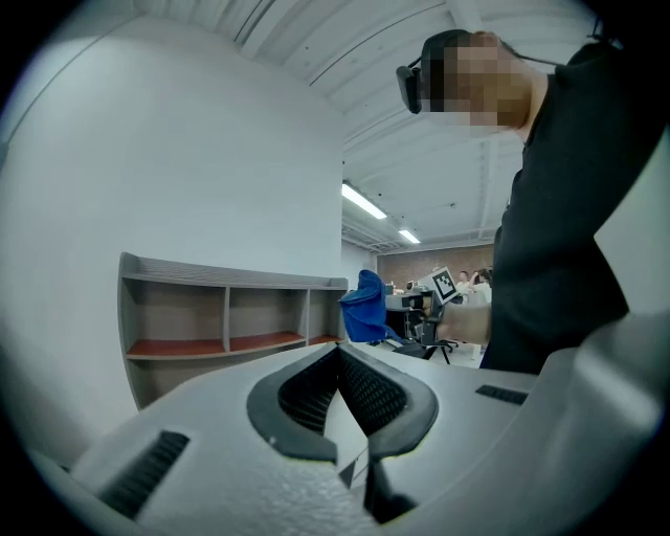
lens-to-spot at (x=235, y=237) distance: 567 millimetres
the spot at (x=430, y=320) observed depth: 273 millimetres
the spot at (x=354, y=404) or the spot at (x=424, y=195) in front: the spot at (x=354, y=404)
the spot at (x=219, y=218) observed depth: 522 millimetres
